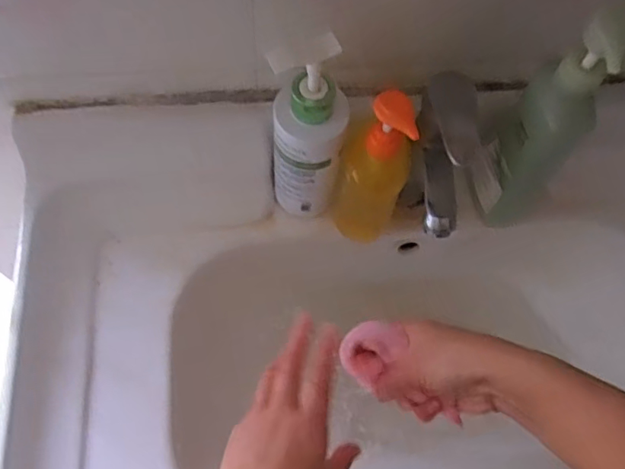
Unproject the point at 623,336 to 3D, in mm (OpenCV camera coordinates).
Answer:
(335, 110, 585)

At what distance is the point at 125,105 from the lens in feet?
1.80

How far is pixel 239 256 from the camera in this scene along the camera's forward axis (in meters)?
0.59

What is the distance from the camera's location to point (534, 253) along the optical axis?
2.117 feet

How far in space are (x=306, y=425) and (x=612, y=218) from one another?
47.1 centimetres

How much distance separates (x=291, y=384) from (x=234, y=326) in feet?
0.70

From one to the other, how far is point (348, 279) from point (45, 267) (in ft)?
1.04

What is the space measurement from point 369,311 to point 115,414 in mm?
293

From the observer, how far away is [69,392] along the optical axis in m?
0.50

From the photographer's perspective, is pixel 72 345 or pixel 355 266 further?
pixel 355 266

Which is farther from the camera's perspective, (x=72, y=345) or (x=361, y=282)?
(x=361, y=282)

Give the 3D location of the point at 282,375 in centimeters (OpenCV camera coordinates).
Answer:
(-2.2, 10.0, 38.4)

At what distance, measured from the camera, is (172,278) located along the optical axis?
0.56 metres

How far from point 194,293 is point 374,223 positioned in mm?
205

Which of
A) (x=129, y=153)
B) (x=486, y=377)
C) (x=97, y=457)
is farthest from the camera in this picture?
(x=129, y=153)

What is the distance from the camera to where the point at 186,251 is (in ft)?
1.87

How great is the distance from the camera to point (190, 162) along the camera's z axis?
0.57m

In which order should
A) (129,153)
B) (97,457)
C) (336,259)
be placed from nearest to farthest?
1. (97,457)
2. (129,153)
3. (336,259)

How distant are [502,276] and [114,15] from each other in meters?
0.51

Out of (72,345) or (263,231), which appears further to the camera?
(263,231)

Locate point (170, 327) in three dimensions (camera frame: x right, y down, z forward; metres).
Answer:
(-0.144, 0.094, 0.552)

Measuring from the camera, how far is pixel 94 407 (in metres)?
0.50

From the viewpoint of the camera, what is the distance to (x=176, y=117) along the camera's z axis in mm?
560
